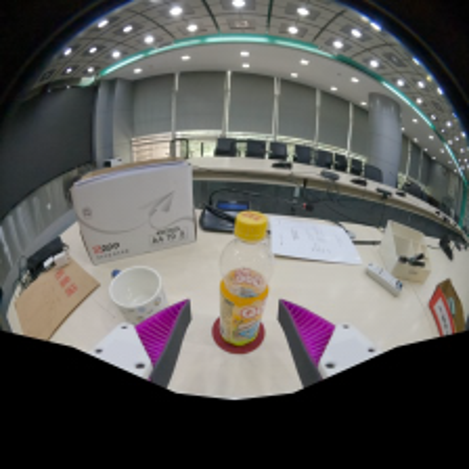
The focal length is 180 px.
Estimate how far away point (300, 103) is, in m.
4.079
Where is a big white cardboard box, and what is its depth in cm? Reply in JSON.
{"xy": [126, 210], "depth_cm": 37.2}
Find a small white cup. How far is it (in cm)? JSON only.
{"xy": [139, 292], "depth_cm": 31.4}
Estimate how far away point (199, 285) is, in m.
0.375
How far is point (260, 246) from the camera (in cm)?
17.8
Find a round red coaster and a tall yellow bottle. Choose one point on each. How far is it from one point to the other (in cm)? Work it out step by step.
Round red coaster: at (231, 348), depth ≈ 25.3 cm
Tall yellow bottle: at (246, 262), depth ≈ 17.4 cm
Difference across the image ≈ 15.7 cm
Depth difference = 25.3 − 17.4 = 7.9 cm
Distance = √(difference across the image² + depth difference²) = √(15.7² + 7.9²) = 17.6 cm
